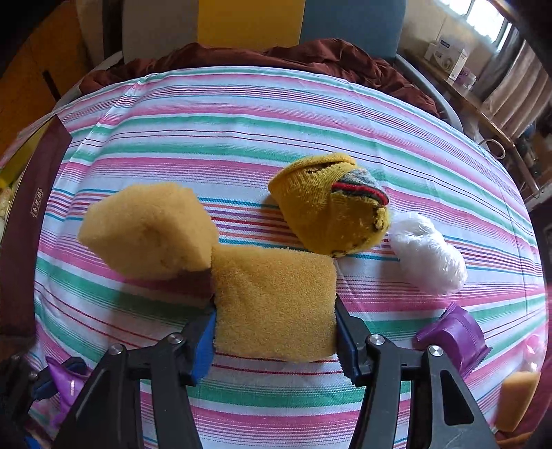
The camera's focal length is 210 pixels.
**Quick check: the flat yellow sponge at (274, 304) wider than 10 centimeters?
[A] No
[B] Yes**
A

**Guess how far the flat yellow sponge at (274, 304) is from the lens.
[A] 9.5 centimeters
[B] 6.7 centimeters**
A

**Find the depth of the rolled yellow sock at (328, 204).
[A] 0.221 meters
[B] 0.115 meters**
B

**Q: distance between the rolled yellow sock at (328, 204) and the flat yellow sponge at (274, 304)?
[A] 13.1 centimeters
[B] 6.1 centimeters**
B

